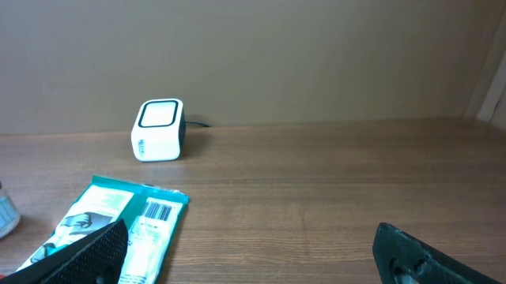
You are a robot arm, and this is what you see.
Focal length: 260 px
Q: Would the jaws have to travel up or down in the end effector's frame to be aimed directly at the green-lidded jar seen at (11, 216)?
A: down
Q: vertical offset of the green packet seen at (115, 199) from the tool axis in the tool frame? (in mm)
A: down 147
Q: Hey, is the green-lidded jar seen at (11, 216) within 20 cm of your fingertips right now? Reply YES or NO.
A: NO
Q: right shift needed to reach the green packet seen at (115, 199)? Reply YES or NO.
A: NO
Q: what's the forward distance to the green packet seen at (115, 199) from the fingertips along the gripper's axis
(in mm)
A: 211
